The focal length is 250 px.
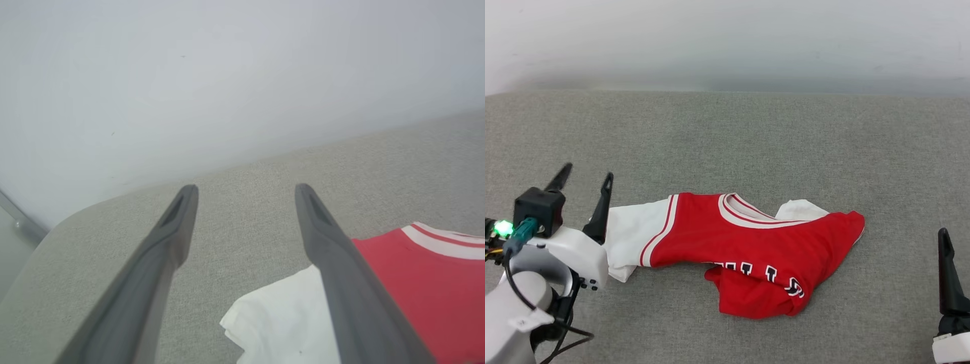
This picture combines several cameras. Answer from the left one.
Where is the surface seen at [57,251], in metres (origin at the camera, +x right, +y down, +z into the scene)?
(-0.274, 0.103, 0.375)

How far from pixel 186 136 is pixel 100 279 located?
36.5cm

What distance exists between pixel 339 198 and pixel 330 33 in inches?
14.40

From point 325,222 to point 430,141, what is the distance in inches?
15.56

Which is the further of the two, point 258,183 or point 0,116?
point 0,116

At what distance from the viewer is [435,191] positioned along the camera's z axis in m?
0.280

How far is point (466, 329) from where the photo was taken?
0.172 metres

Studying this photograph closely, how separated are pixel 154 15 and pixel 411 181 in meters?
0.500

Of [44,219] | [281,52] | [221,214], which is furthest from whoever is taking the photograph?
[44,219]

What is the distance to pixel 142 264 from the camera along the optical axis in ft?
0.234

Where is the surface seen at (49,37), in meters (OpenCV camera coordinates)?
(-0.353, -0.264, 0.445)

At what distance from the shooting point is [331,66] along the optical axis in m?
0.516

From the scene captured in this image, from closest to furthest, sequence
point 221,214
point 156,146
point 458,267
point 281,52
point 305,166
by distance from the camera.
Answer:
1. point 458,267
2. point 221,214
3. point 305,166
4. point 281,52
5. point 156,146

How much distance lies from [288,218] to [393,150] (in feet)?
0.682

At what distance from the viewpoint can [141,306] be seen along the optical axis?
64 mm

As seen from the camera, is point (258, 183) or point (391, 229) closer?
point (391, 229)

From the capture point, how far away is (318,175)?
35.8 centimetres

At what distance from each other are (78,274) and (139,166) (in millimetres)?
347

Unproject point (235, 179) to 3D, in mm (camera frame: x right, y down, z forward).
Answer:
(-12, -5, 402)

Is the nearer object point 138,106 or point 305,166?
point 305,166

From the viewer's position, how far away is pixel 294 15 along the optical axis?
0.454 m

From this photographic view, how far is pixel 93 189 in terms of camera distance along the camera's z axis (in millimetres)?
659

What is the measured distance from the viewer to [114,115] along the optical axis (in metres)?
0.544
